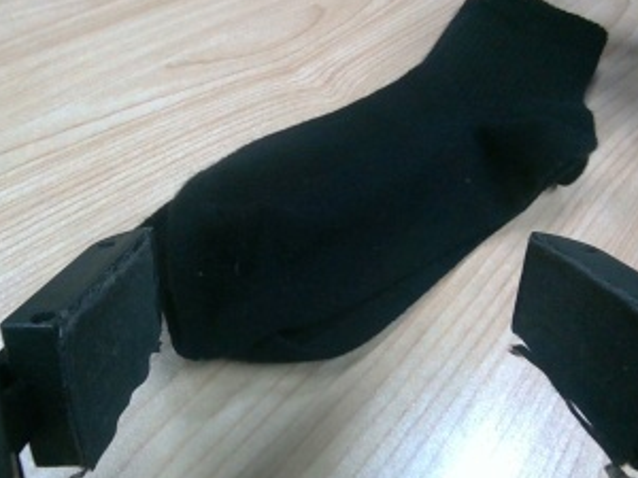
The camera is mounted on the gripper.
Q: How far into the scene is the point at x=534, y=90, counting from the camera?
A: Maybe 229mm.
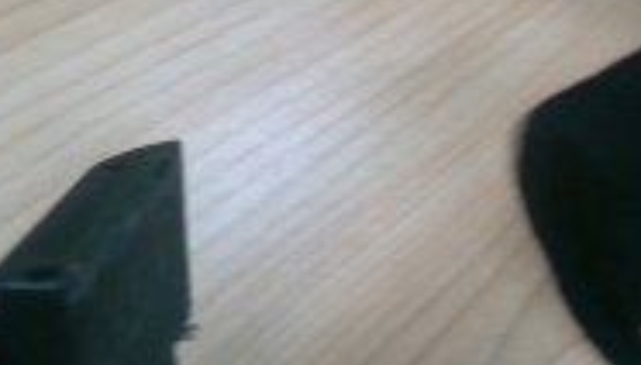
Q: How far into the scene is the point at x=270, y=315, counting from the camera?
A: Maybe 129mm.
